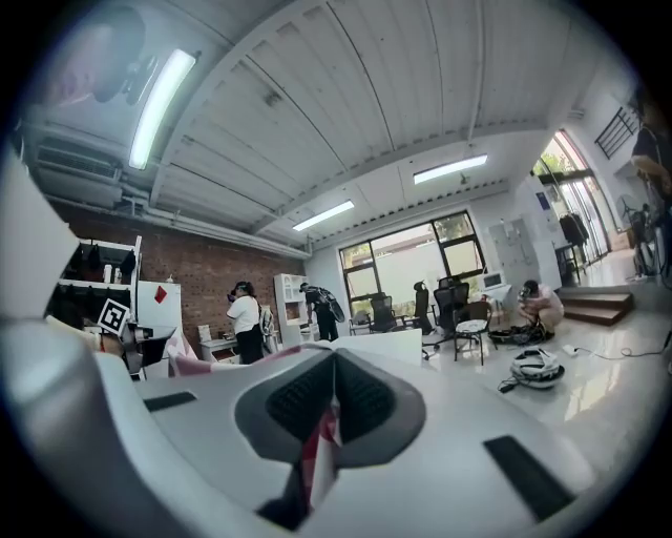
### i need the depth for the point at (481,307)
1.66 m

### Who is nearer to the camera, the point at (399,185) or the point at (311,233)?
The point at (399,185)

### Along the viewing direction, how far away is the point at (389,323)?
3.17 m

